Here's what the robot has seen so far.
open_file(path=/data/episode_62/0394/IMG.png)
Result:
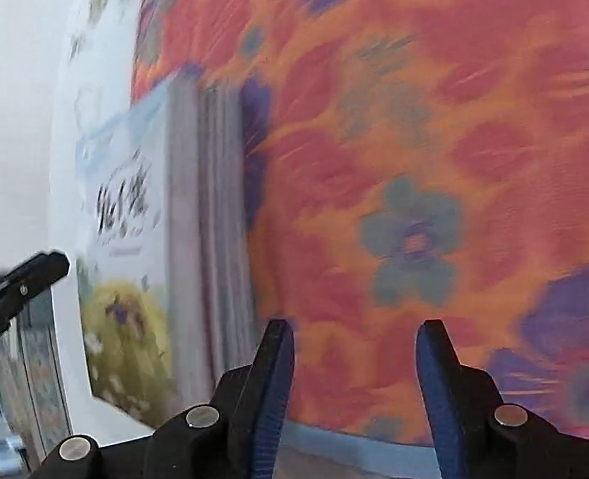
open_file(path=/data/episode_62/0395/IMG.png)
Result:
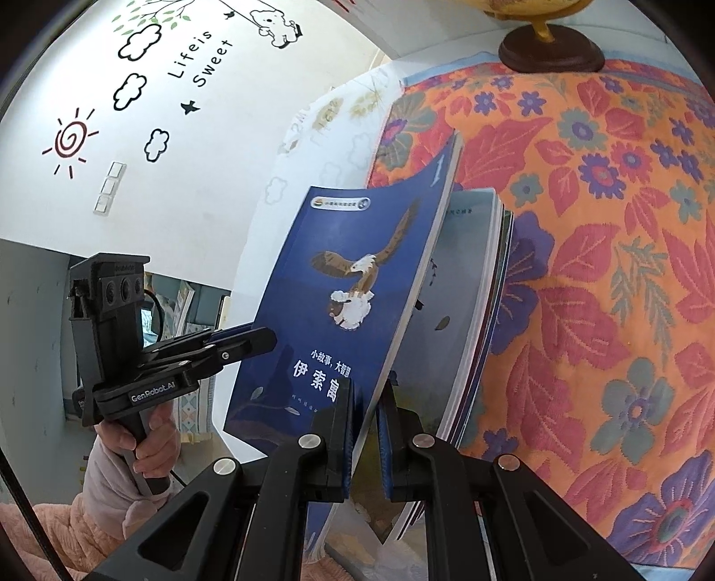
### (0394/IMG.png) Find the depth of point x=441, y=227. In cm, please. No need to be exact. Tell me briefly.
The distance from the camera to point x=441, y=227 is 19 centimetres.

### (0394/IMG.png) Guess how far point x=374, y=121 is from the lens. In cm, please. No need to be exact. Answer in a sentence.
The estimated depth of point x=374, y=121 from the camera is 21 centimetres.

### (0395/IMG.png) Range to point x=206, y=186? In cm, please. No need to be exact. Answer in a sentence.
The distance from the camera to point x=206, y=186 comes out to 105 centimetres.

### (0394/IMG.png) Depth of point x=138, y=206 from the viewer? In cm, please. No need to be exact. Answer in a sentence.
The estimated depth of point x=138, y=206 from the camera is 26 centimetres.

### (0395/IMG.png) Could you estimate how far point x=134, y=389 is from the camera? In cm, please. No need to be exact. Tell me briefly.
The camera is separated from point x=134, y=389 by 12 centimetres.

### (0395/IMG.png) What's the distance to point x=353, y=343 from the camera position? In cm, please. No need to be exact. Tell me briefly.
The distance between the lens and point x=353, y=343 is 15 centimetres.

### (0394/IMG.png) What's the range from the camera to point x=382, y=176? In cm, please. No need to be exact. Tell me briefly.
The distance between the lens and point x=382, y=176 is 21 centimetres.

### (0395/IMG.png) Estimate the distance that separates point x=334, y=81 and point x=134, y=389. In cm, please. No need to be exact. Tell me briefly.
From point x=334, y=81 to point x=134, y=389 it is 211 centimetres.

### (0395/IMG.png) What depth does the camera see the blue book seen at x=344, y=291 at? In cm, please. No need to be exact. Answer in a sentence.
The blue book seen at x=344, y=291 is at a depth of 17 centimetres.

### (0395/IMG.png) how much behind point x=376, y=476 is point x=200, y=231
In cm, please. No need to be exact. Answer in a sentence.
Seen from the camera, point x=200, y=231 lies further off than point x=376, y=476 by about 94 centimetres.

